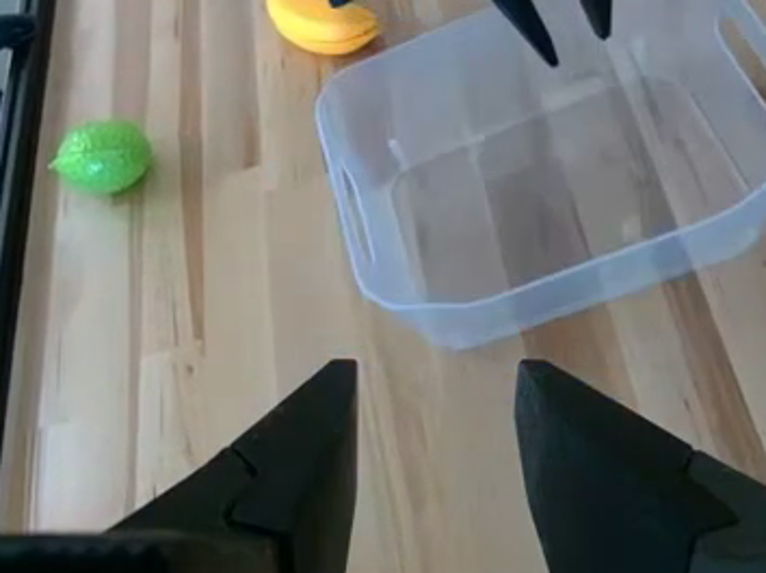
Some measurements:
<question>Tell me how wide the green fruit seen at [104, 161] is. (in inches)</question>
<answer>Approx. 2.3 in</answer>
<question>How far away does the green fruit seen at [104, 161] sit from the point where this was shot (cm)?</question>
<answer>Approx. 44.6 cm</answer>
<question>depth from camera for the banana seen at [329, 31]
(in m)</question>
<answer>Approx. 0.457 m</answer>
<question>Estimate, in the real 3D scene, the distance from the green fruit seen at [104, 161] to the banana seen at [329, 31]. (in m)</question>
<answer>Approx. 0.167 m</answer>
